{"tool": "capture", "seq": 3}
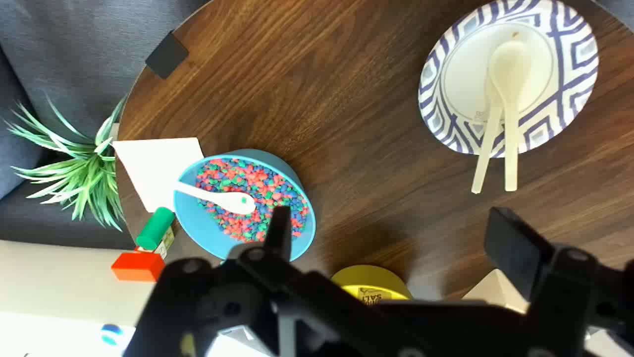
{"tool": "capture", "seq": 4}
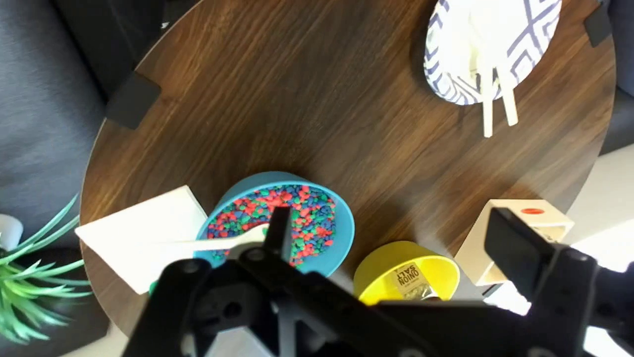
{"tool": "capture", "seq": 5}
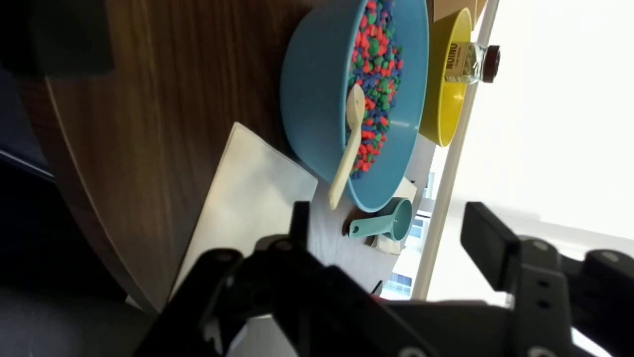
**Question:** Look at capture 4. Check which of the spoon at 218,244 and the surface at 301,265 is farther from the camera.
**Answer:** The surface at 301,265.

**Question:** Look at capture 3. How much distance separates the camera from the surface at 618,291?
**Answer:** 11.0 cm.

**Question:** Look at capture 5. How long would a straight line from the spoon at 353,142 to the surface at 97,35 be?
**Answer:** 13.3 cm.

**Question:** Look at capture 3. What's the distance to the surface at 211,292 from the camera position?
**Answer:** 10.6 cm.

